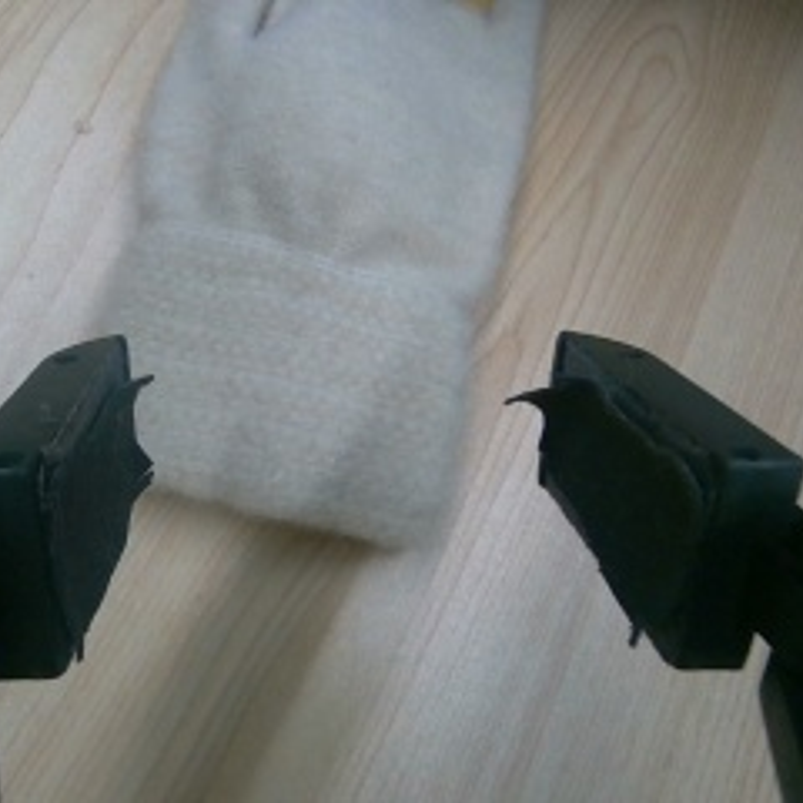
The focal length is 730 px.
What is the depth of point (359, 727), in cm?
13.7
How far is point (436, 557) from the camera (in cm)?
15.0
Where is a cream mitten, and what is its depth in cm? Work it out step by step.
Location: (339, 108)
Endpoints: (137, 207), (491, 278)
Span in pixels = sqrt((491 - 137)^2 + (278 - 207)^2) = 361 px
Physical span: about 7.8 cm
Depth = focal length * physical span / span in pixels = 730 * 7.8 / 361 = 15.8 cm
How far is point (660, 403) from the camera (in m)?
0.082
